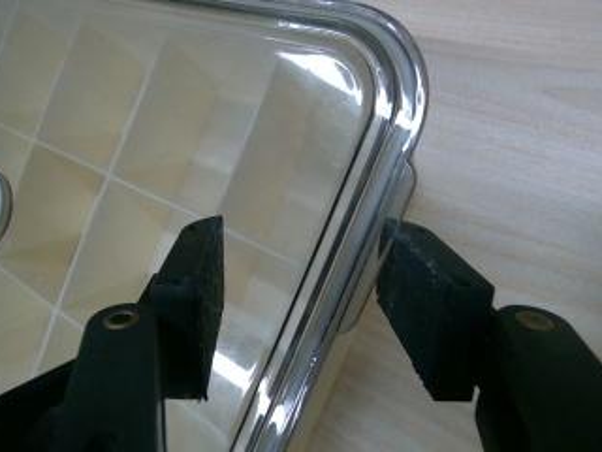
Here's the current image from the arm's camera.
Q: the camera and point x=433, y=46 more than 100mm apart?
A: Yep.
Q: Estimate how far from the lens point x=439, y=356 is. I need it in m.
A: 0.075m.
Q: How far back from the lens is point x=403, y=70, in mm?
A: 87mm.
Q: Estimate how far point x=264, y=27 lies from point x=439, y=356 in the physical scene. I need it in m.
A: 0.112m.
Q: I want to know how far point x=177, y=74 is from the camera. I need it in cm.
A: 17.7cm.
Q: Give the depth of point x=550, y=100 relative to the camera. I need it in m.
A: 0.161m.
